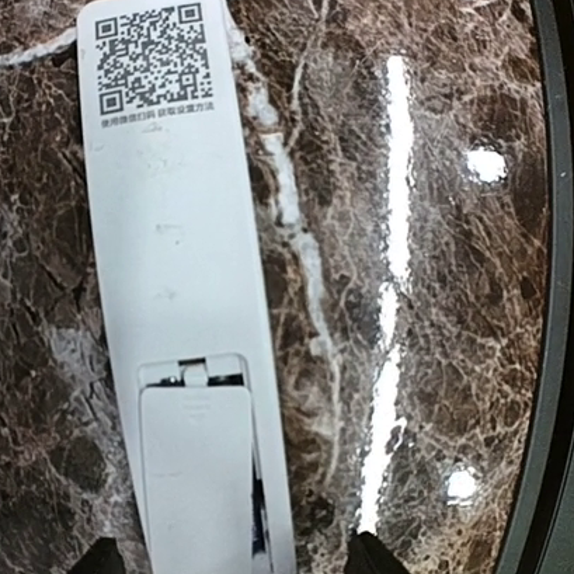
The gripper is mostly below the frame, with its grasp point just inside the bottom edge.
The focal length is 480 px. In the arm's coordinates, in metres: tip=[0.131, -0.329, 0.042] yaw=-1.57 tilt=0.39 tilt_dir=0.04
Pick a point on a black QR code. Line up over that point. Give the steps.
Black QR code: at (155, 56)
Spot straight below the gripper: (237, 536)
Error right in the image ≈ -0.016 m
Error up in the image ≈ 0.109 m
Image right, in the arm's axes = (cos(yaw), sin(yaw)) = (cos(-1.57), sin(-1.57)) = (0.001, -1.000)
Image up, in the arm's axes = (-sin(yaw), cos(yaw)) = (1.000, 0.001)
Move = error right * image right + error up * image up = -0.016 * (0.001, -1.000) + 0.109 * (1.000, 0.001) = (0.109, 0.016) m
Target = tip + move = (0.131, -0.329) + (0.109, 0.016) = (0.240, -0.313) m
Distance to move = sqrt(0.109^2 + 0.016^2) = 0.110 m
Lined up to begin with (within 0.02 m)? 0.110 >= 0.02, so no
